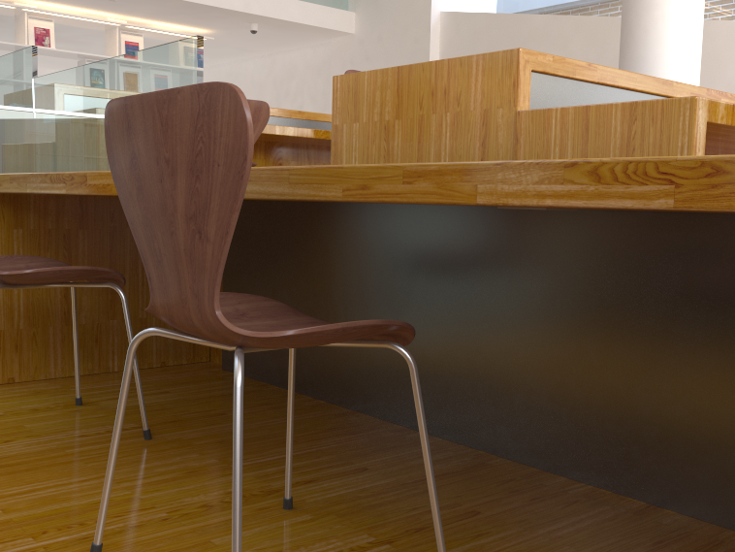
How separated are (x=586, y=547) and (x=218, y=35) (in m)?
8.81

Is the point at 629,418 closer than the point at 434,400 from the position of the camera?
Yes

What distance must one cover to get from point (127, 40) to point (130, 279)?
6766 mm

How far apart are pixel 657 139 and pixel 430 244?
0.57 meters

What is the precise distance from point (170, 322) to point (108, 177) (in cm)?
62

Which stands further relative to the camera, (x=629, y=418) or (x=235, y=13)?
(x=235, y=13)

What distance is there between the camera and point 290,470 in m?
1.53

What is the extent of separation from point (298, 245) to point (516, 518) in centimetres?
118

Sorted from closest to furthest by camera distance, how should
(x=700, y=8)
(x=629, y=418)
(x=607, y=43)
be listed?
(x=629, y=418)
(x=700, y=8)
(x=607, y=43)

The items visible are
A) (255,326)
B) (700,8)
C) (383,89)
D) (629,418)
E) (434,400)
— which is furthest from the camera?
(700,8)

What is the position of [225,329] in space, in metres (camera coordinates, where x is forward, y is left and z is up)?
(1.09, 0.18, -0.07)

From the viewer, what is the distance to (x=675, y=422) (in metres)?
1.58

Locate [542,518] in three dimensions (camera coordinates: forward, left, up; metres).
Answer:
(1.54, -0.32, -0.44)

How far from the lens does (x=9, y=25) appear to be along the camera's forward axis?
30.4 ft

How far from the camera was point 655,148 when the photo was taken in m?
1.85

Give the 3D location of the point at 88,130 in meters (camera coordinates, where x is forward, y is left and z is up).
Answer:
(2.72, 0.87, 0.46)

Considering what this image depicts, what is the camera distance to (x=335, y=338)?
112 centimetres

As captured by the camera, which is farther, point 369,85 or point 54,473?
point 369,85

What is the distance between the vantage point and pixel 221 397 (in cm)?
243

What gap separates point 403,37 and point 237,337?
783cm

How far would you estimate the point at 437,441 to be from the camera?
6.65 ft

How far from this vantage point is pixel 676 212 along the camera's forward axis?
5.15ft

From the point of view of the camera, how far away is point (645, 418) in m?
1.63
